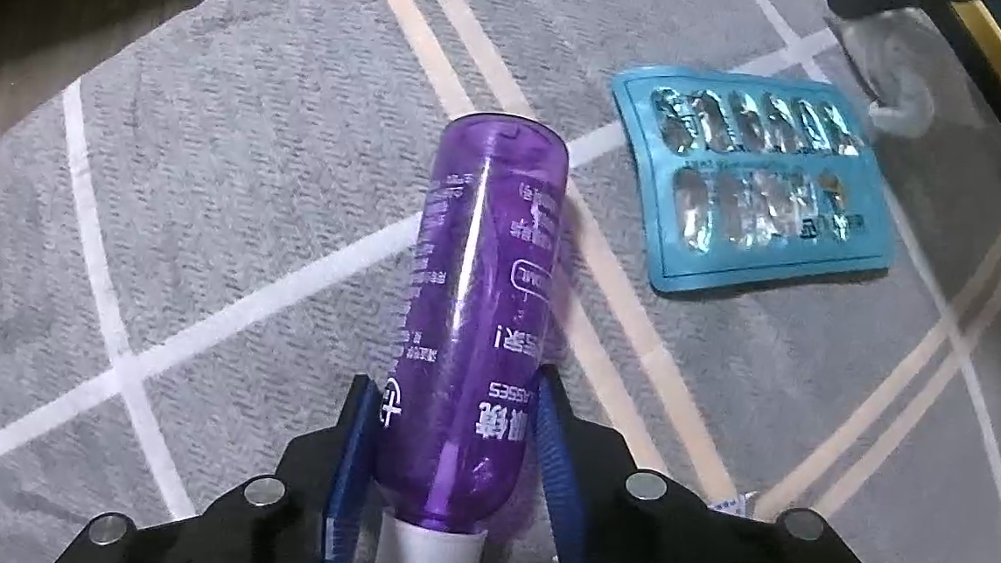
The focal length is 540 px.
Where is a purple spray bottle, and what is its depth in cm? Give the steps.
Pixel: (459, 389)
Endpoints: (387, 380), (532, 406)
Apparent size = sqrt((532 - 387)^2 + (406 - 380)^2) = 147 px
Actual size ≈ 3.0 cm
Depth = focal length * actual size / apparent size = 540 * 3.0 / 147 = 11.0 cm
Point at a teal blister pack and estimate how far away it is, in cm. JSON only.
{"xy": [756, 177], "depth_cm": 13.8}
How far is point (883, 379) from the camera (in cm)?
13.2
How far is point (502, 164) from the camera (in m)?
0.113
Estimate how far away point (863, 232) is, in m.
0.136
